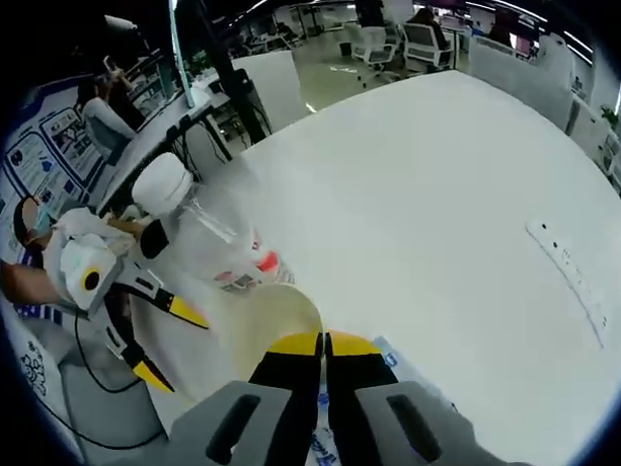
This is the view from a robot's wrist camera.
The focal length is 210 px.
Camera distance of the bottle at (206, 235) in centimeters?
=> approximately 11 centimeters
Camera distance of the spot at pixel (407, 362) in centimeters?
=> approximately 15 centimeters
Camera distance of the spot at pixel (361, 316) in centimeters?
=> approximately 19 centimeters
Camera distance of the spot at pixel (442, 372) in centimeters?
=> approximately 14 centimeters
Camera distance of the spot at pixel (498, 306) in centimeters?
=> approximately 15 centimeters
